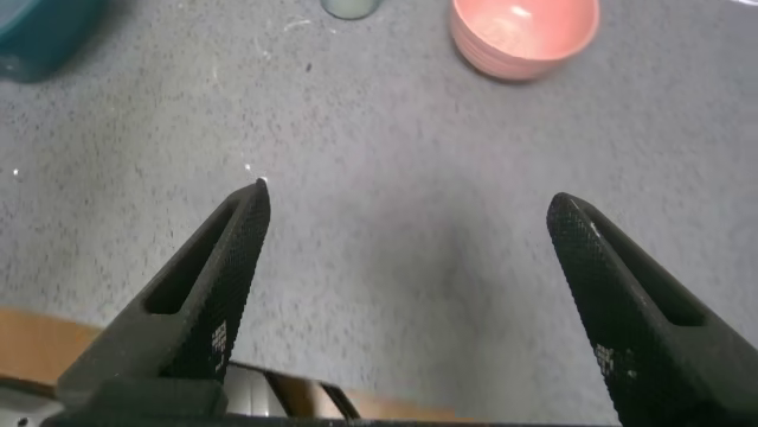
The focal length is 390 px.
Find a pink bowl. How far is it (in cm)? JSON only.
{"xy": [516, 36], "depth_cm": 43.5}
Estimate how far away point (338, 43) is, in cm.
42.5
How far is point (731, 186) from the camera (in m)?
0.405
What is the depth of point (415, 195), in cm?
37.6
